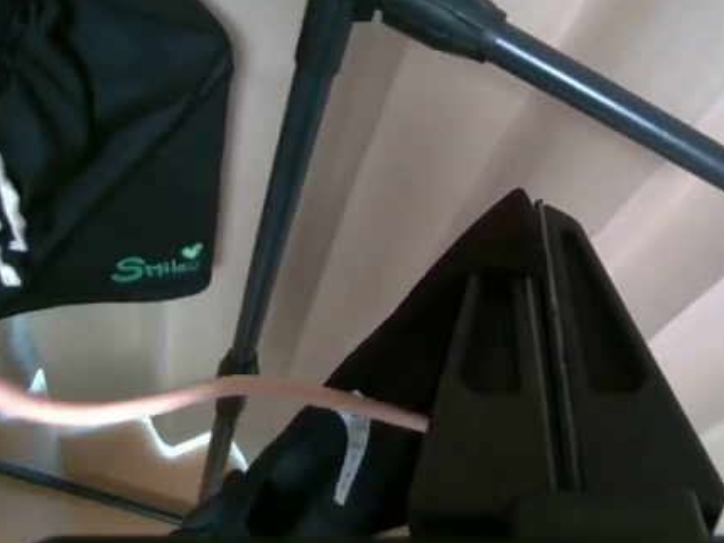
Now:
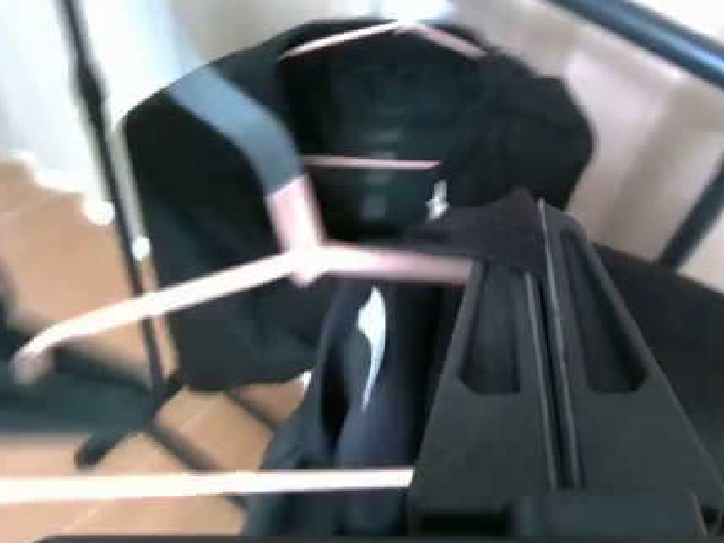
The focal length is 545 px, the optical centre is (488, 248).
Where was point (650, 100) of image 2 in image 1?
out of view
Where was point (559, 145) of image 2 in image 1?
[165, 45]
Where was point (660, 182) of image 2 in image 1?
[333, 91]
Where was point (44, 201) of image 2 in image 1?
out of view
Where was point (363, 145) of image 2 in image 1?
out of view
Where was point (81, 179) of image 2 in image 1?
out of view
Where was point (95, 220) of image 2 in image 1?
out of view
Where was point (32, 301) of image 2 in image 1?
out of view
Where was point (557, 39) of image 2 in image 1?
out of view
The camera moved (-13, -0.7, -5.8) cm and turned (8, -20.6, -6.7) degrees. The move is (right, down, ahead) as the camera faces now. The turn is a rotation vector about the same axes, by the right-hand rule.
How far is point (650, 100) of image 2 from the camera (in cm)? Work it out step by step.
Match in image 1: out of view, so can't triangulate
Depth ≈ 54.7 cm
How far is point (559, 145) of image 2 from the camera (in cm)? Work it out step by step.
Match in image 1: (165, 45)
Lens distortion: small
With the camera's turn undone = (165, 45) rotated by (-8, 20.6, 6.7) degrees = (415, 127)
Parallax in x = 415 − 559 = -144 px
Pixels from centre = 415 − 488 = -73 px
Depth = (focal length × move right − pixels from centre × move ahead) / parallax = (545 × (-13) − (-73) × (-5.8)) / (-144) = (-7085 − 423.4) / (-144) = -7508.4 / (-144) = 52.1 cm
